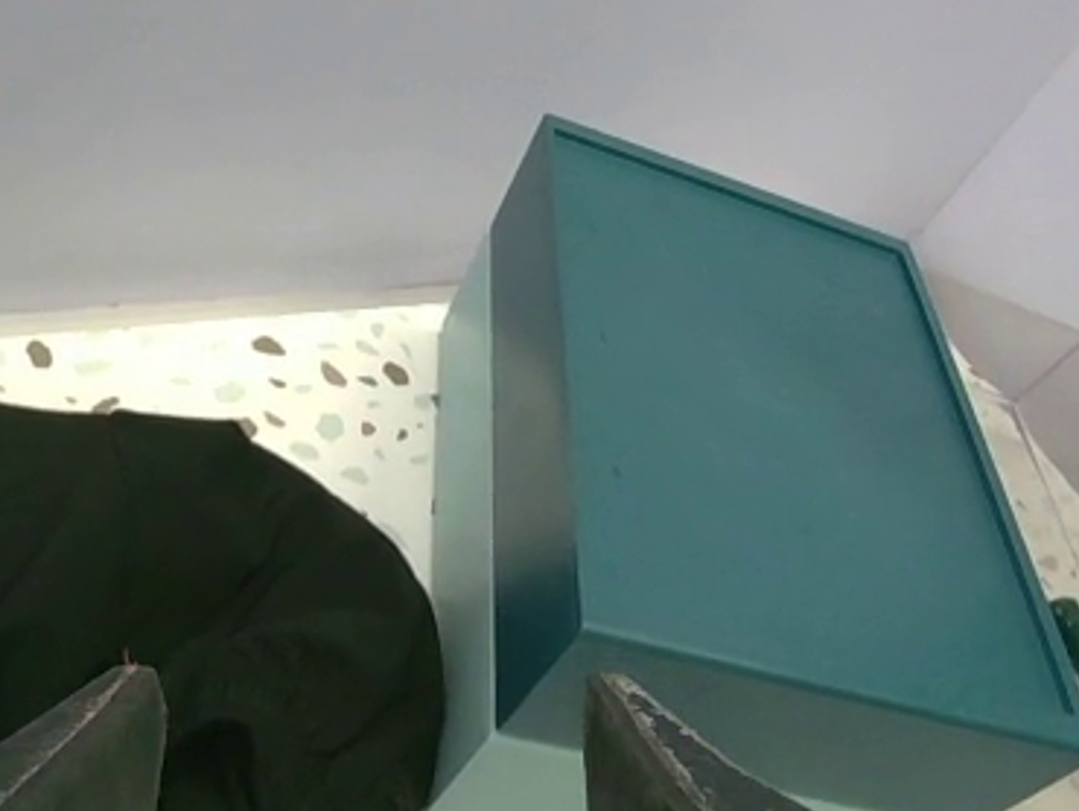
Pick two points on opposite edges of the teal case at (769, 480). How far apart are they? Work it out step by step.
True size ≈ 28.0 cm
Edge pixels: (433, 478), (998, 483)
Size in the image = √((998 − 433)² + (483 − 478)²) = 565 px
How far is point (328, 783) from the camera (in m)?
0.448
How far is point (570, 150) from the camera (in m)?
0.590
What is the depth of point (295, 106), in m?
0.600
